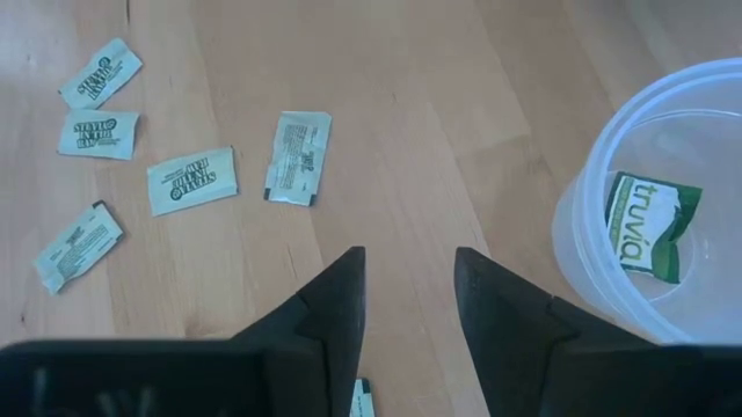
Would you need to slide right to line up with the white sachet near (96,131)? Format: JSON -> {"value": false}
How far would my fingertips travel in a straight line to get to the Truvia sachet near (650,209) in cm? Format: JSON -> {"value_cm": 16.3}
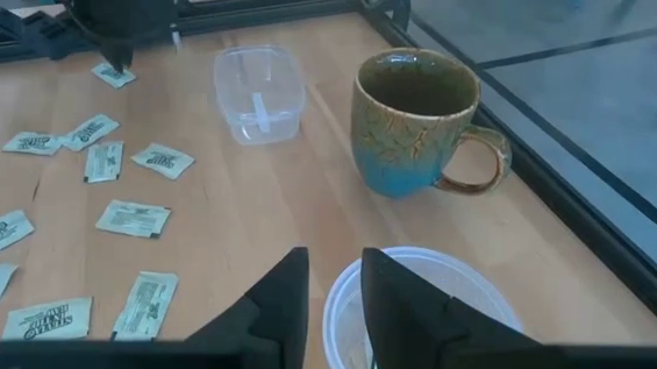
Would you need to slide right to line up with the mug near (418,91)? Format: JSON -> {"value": true}
